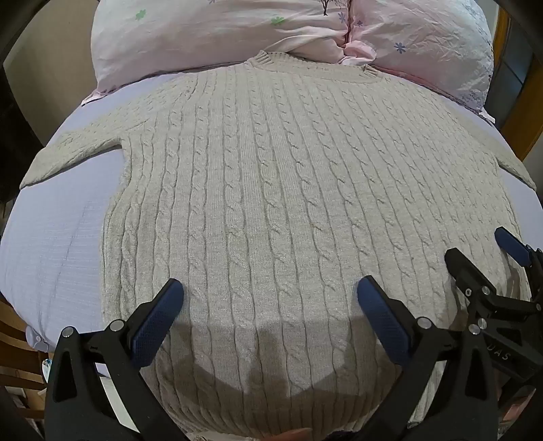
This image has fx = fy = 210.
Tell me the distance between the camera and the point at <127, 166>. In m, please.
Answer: 0.150 m.
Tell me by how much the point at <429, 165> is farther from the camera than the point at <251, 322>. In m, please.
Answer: 0.057 m.
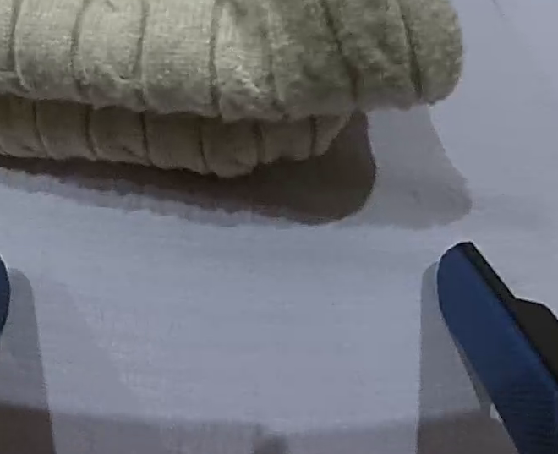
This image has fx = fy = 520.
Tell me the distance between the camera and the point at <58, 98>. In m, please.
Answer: 0.101 m.
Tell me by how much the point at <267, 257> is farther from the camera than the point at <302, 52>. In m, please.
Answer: 0.033 m.
